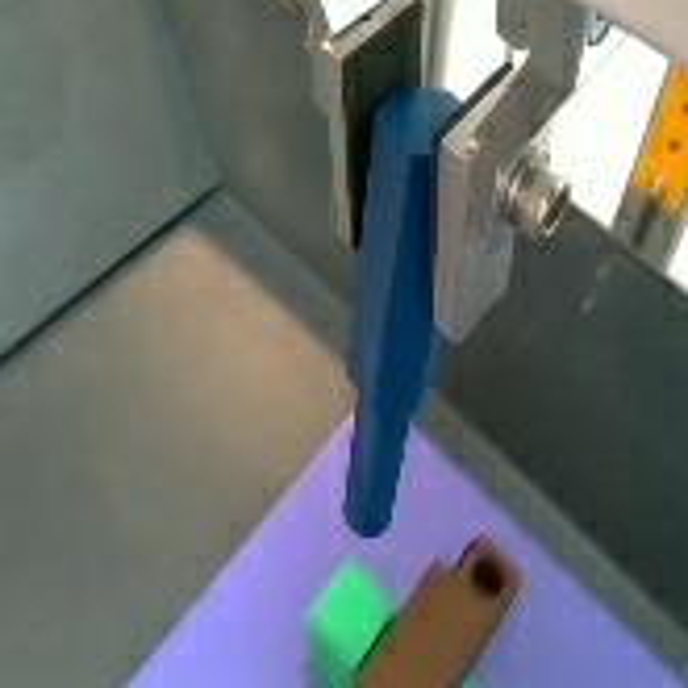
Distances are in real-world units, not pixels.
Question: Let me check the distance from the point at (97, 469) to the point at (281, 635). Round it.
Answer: 18 cm

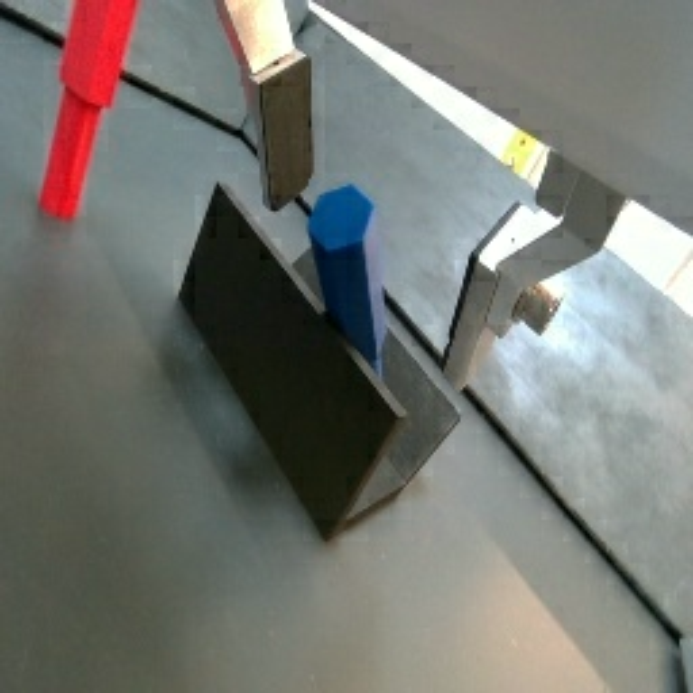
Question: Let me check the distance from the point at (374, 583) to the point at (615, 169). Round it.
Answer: 13 cm

